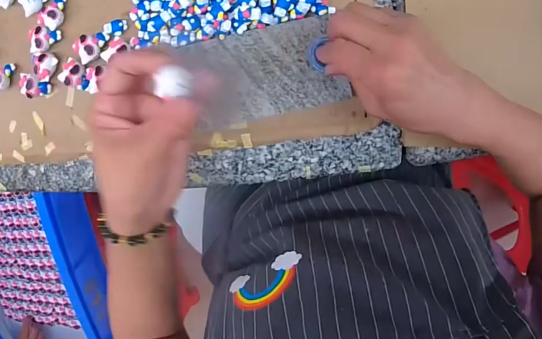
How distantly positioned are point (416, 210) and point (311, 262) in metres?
0.10

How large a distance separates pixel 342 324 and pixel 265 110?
7.08 inches

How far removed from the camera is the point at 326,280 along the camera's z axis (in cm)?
24.2

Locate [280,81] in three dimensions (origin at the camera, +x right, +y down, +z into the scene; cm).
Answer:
(0.9, -7.3, 29.2)

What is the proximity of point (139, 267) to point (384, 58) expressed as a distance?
0.25m

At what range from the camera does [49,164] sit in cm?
33.8

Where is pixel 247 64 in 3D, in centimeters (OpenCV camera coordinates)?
(-1.9, -8.7, 28.8)

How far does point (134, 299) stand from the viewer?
0.30 m

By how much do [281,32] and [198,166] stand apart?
5.84 inches

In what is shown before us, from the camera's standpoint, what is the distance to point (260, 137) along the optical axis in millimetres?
326

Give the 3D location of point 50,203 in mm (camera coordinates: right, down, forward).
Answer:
(-350, 67, 494)

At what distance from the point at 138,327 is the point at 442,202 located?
30.6 cm

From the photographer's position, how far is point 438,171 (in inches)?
17.92

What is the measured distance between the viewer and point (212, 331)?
26.7 cm

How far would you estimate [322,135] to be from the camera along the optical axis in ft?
1.09

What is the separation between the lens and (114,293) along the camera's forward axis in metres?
0.30

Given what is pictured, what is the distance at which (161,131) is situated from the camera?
20.6 cm
